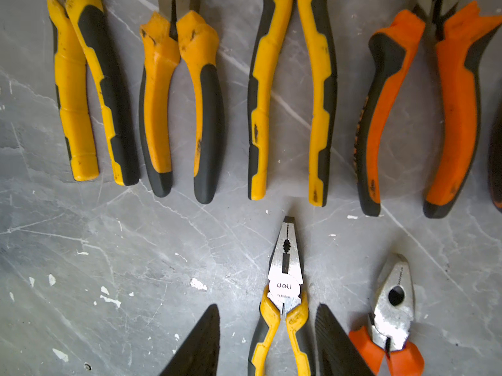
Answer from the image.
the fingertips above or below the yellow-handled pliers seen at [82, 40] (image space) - Below
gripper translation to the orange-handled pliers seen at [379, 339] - Right 74mm, down 52mm, forward 23mm
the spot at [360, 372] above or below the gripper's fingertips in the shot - Below
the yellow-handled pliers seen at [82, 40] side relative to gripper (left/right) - Left
